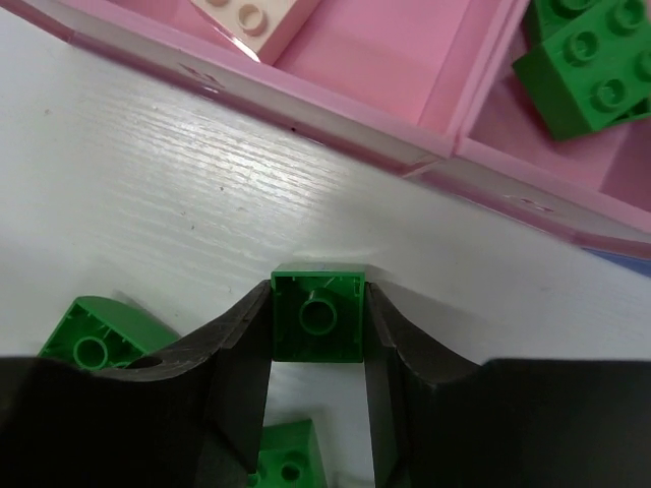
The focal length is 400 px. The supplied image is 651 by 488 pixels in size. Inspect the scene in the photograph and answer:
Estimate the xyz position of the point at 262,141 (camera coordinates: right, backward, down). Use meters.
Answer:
(-0.029, -0.159, -0.040)

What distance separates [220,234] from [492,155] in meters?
0.11

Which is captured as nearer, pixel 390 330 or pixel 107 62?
pixel 390 330

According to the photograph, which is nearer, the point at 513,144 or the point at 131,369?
the point at 131,369

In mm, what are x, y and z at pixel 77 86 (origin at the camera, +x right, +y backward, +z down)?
(-104, -160, -63)

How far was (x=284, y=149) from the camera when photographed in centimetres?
15.9

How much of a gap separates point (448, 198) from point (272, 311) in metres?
0.08

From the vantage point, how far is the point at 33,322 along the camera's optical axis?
6.68 inches

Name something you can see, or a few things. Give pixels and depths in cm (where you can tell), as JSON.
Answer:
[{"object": "desk", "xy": [203, 193], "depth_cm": 16.2}, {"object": "pink tray", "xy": [304, 127]}]

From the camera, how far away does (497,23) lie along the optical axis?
85mm

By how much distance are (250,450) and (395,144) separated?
8.7 centimetres

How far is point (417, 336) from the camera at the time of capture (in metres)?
0.09

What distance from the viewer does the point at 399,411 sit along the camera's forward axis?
6.4cm

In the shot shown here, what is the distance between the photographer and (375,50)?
0.15 metres

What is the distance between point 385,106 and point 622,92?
0.08 metres

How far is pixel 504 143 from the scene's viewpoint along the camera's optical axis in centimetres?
15.2

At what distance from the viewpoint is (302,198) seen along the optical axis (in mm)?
160

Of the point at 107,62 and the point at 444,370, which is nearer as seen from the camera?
the point at 444,370
